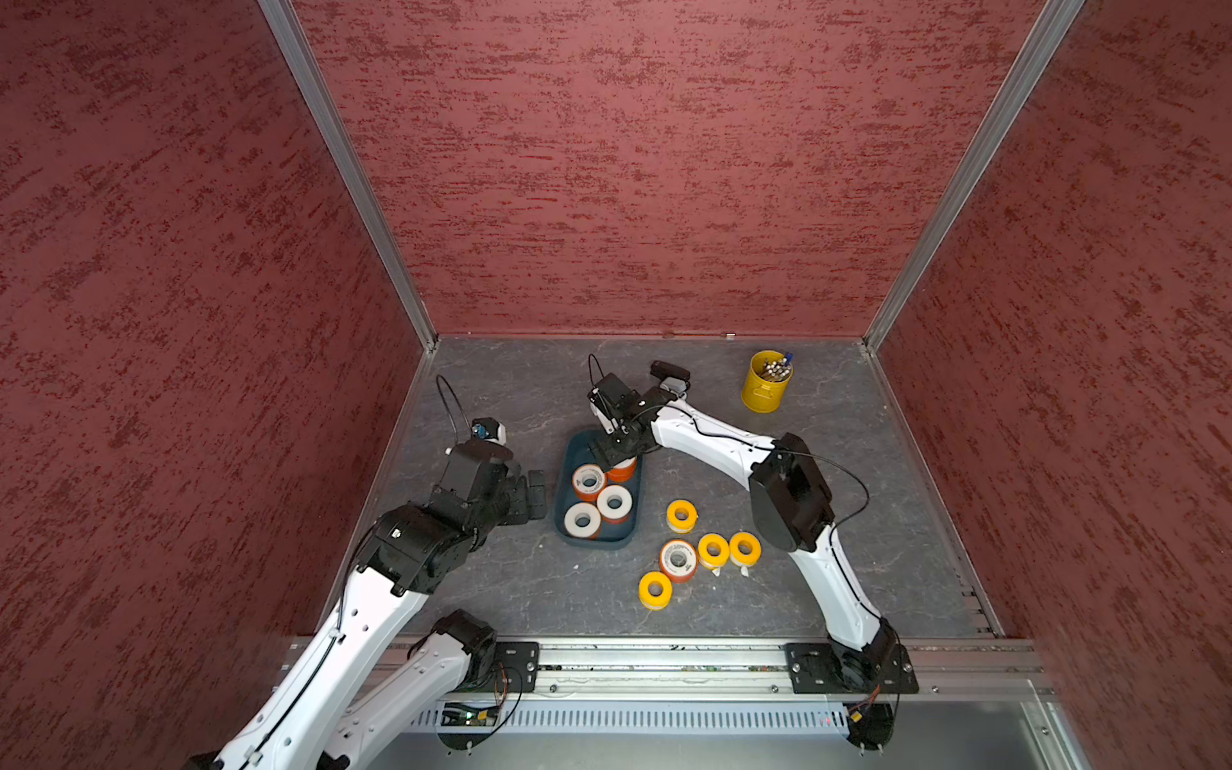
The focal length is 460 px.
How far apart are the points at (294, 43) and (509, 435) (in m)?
0.769
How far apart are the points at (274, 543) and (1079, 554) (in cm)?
123.3
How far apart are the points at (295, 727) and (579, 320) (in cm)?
96.6
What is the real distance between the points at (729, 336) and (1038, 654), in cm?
85.7
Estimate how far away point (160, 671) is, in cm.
55.9
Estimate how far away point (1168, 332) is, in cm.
58.3
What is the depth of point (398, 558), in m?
0.450
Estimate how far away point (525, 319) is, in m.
1.229
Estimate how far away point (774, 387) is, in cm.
101.3
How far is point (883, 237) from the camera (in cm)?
103.8
